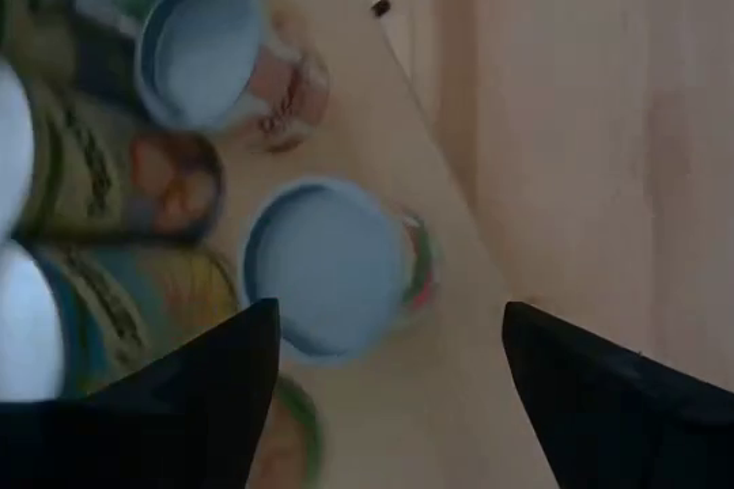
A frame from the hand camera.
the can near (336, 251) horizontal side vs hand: left
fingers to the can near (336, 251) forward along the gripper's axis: 46 millimeters
